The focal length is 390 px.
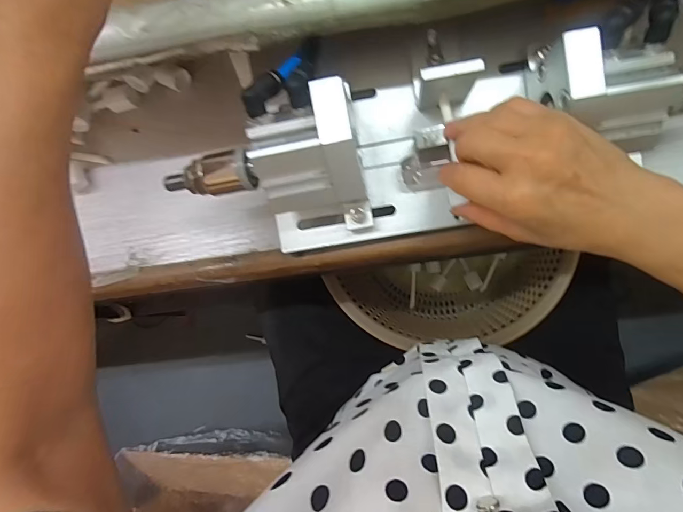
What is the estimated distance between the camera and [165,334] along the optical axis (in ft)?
3.59

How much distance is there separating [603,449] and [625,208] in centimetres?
12.3

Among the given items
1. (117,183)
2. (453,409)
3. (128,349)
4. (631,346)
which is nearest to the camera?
(453,409)

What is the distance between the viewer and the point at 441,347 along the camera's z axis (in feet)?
1.03

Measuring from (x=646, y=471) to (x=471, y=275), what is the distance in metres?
0.38

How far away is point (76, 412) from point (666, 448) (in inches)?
11.52

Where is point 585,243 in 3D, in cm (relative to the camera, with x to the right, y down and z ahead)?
(13.7, -0.7, 20.8)

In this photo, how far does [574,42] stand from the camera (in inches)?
8.32

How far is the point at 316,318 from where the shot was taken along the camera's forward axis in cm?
45.2

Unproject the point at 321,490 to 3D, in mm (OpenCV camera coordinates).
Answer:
(-8, 109, 186)

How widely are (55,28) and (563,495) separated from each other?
0.31 m

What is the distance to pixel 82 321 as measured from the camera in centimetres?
21.6

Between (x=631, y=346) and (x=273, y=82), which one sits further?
(x=631, y=346)

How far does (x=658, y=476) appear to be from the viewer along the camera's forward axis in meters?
0.17

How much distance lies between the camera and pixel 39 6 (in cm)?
17.0

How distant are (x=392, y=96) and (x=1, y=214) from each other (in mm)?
239

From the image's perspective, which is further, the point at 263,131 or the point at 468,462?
the point at 263,131

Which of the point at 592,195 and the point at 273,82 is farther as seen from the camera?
the point at 273,82

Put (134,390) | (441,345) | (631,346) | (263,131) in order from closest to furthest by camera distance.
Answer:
(263,131)
(441,345)
(631,346)
(134,390)

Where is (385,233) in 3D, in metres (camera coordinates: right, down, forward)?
(0.035, -0.017, 0.300)

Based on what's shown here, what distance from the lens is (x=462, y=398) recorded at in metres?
0.23

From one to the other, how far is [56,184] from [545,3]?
0.32 meters

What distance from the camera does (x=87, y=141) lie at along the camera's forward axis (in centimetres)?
38.0
